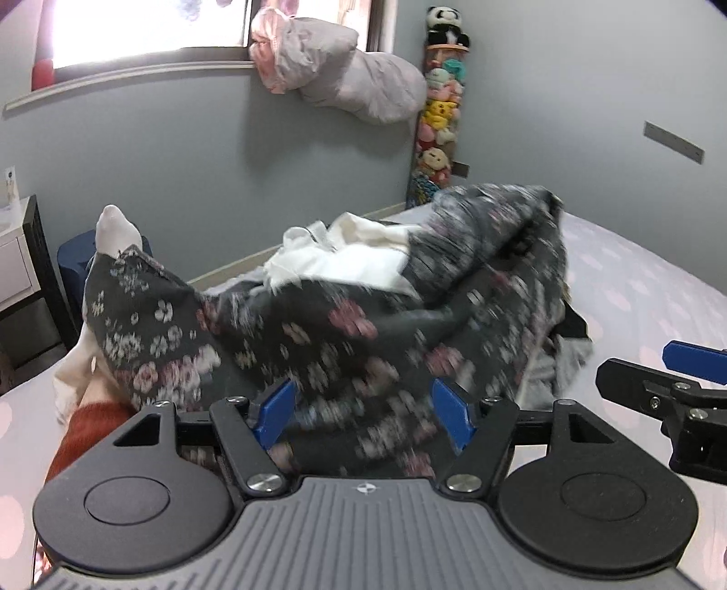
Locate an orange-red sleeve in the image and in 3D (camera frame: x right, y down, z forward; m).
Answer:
[91, 426], at (-0.209, 0.092, 0.187)

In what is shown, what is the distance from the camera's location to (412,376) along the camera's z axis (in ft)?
0.671

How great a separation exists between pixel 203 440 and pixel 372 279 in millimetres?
214

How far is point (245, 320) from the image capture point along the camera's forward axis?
0.224 meters

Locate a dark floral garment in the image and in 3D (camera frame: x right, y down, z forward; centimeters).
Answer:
(340,327), at (-1.4, 1.2, 19.9)

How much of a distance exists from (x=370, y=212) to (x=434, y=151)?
0.529 m

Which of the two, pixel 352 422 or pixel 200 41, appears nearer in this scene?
pixel 352 422

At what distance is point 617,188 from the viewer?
1.369 metres

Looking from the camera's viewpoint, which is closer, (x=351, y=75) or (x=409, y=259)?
(x=409, y=259)

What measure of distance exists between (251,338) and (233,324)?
0.021m

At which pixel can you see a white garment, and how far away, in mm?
(345, 258), 315 mm

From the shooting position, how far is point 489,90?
1.580 meters

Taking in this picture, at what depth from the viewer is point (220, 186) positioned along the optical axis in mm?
1108

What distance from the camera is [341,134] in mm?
1413

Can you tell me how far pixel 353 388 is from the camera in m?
0.203

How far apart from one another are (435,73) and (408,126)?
0.365 metres

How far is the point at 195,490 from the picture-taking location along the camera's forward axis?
5.3cm

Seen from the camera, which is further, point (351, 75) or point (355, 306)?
point (351, 75)

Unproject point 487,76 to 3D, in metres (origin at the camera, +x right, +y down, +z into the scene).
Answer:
(0.704, -1.323, 1.543)

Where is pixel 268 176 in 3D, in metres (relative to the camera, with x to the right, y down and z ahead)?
(-0.378, -0.514, 1.246)
